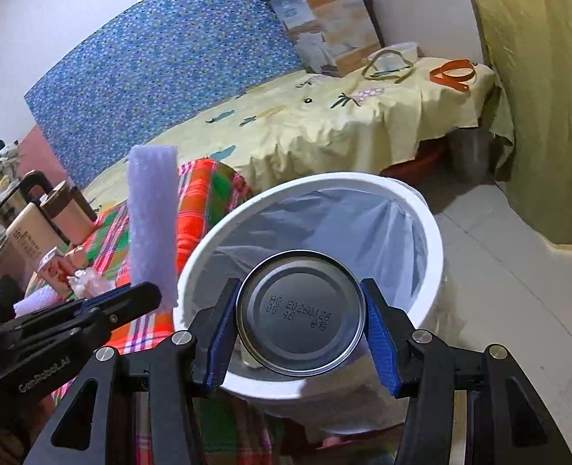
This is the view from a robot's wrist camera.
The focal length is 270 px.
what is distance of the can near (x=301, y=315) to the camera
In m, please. 0.104 metres
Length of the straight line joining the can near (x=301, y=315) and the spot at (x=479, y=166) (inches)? 40.1 inches
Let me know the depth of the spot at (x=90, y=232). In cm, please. 49.9 centimetres
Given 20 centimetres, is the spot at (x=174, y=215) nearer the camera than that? yes
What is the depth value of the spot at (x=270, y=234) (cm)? 33.2 centimetres
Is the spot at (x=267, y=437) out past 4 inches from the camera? yes
